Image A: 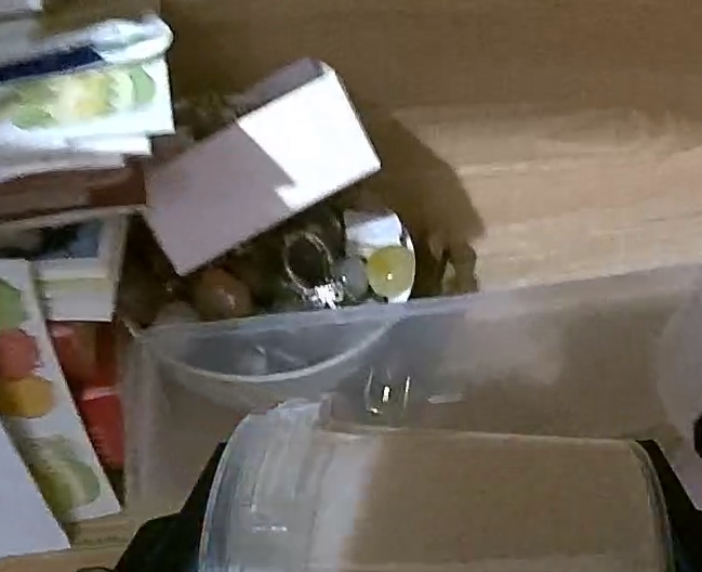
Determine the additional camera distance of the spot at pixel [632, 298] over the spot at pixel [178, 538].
about 117 millimetres

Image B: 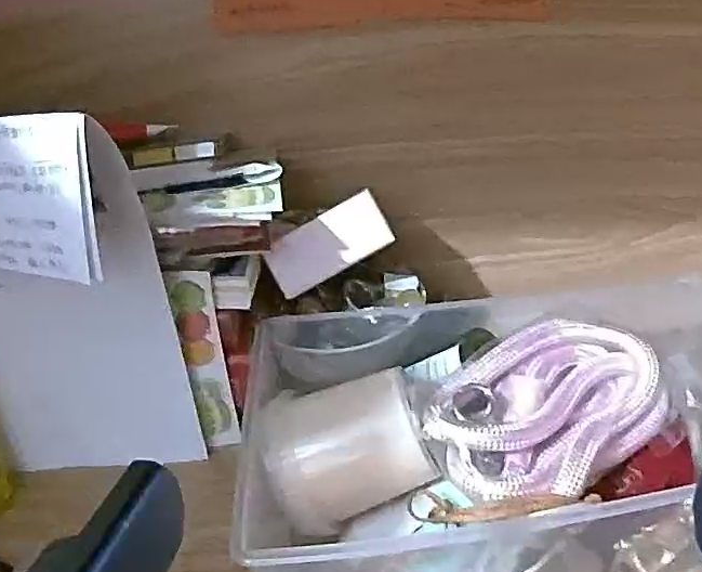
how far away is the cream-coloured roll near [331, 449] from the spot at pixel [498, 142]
about 255 millimetres

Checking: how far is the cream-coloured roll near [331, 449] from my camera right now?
about 266 millimetres

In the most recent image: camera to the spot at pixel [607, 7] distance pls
about 390 millimetres

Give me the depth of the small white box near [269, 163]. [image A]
about 194 millimetres

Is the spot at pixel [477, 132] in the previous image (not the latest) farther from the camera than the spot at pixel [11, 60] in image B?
no

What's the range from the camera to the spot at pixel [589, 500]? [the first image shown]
about 91 millimetres

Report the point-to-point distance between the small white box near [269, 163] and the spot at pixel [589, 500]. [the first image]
about 138 millimetres

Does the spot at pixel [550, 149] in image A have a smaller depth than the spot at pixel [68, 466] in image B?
yes

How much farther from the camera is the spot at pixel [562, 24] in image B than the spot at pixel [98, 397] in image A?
203 millimetres

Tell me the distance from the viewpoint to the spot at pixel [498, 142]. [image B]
about 431 millimetres

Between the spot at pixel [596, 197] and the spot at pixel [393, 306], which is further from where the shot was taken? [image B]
the spot at pixel [596, 197]

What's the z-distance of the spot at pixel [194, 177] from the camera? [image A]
about 192 millimetres

